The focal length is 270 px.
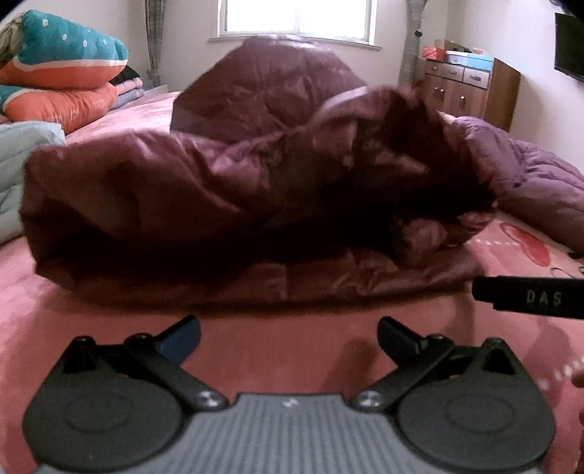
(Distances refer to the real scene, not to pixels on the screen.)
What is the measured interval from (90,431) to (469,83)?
2.042 metres

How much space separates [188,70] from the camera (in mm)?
1922

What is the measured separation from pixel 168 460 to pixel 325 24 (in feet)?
9.072

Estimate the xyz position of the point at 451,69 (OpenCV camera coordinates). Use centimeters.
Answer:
(113.6, -134.6, 134.6)

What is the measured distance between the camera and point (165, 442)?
4.4cm

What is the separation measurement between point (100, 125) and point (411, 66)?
8.008 feet

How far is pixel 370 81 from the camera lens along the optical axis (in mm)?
2052

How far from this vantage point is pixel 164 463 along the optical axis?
0.040 meters

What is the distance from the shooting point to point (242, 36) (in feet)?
5.811

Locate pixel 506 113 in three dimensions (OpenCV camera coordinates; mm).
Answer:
(1390, -939, 1169)

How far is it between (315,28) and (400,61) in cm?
81.7

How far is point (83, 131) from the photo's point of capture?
23.21 inches

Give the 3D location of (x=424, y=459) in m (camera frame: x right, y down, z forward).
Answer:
(0.027, 0.041, 0.040)

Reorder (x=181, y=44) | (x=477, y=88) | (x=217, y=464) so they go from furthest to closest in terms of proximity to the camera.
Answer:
1. (x=181, y=44)
2. (x=477, y=88)
3. (x=217, y=464)

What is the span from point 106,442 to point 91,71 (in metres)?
1.120

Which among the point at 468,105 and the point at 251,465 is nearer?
the point at 251,465

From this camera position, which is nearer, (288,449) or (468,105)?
(288,449)

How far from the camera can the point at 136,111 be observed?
0.701 meters

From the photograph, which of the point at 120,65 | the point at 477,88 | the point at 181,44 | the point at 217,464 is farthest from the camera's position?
the point at 181,44

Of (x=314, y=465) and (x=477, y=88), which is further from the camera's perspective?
(x=477, y=88)

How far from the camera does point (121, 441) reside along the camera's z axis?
0.041 m

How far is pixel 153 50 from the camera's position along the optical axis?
1.685 meters

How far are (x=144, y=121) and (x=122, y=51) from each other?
1.951 ft
